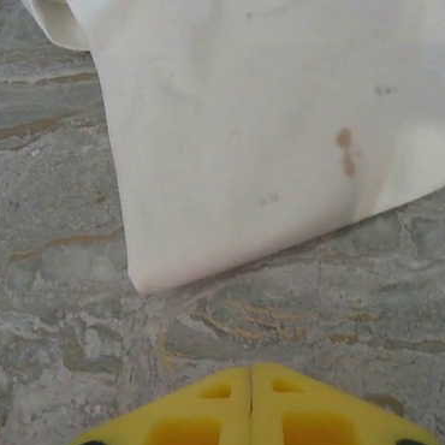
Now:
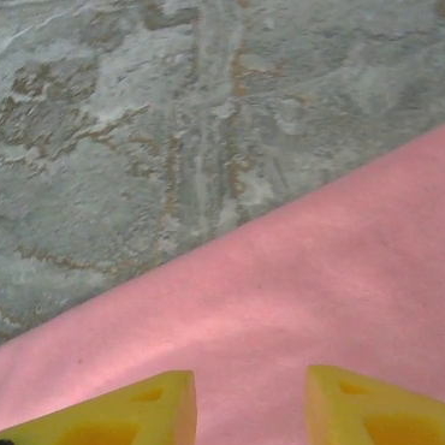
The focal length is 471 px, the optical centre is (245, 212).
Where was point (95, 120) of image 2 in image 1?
out of view
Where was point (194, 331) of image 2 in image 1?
out of view
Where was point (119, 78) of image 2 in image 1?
[34, 417]
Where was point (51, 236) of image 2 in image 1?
out of view
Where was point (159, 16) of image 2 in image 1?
[80, 357]
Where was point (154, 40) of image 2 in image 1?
[74, 382]
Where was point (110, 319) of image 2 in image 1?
out of view
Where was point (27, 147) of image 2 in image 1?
out of view
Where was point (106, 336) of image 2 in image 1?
out of view
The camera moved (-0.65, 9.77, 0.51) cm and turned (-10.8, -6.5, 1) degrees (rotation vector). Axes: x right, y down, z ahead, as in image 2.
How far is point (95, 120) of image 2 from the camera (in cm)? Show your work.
Match in image 1: out of view, so can't triangulate
Estimated depth: about 19.5 cm
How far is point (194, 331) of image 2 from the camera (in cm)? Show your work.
Match in image 1: out of view, so can't triangulate
Estimated depth: about 17.3 cm
